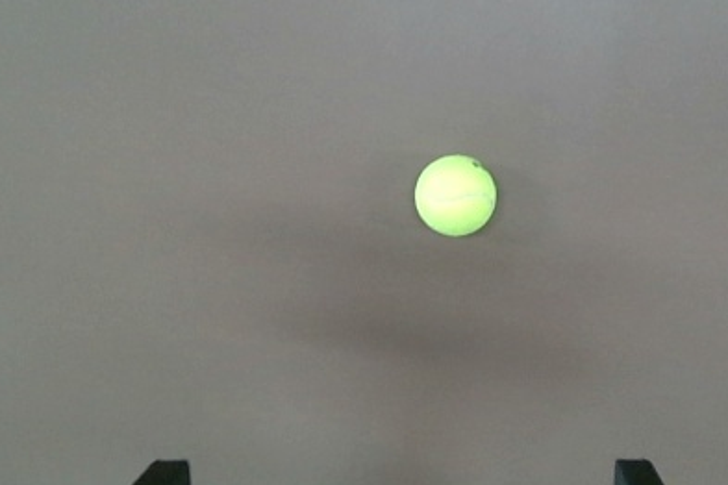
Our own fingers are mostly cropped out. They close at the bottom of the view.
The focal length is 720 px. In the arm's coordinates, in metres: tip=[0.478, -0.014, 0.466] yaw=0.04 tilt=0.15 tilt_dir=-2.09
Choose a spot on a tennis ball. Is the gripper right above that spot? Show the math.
Tennis ball: at (454, 187)
Spot straight below the gripper: (479, 162)
Error right in the picture ~ -0.019 m
Error up in the picture ~ -0.016 m
Picture right, in the arm's axes = (cos(yaw), sin(yaw)) = (cos(0.04), sin(0.04)) = (0.999, 0.040)
Picture up, in the arm's axes = (-sin(yaw), cos(yaw)) = (-0.040, 0.999)
Move = error right * picture right + error up * picture up = -0.019 * (0.999, 0.040) + (-0.016) * (-0.040, 0.999) = (-0.018, -0.017) m
Target = tip + move = (0.478, -0.014) + (-0.018, -0.017) = (0.460, -0.031) m
Distance to move = sqrt((-0.018)**2 + (-0.017)**2) = 0.025 m
Lined up (within 0.02 m)? 0.025 >= 0.02, so no
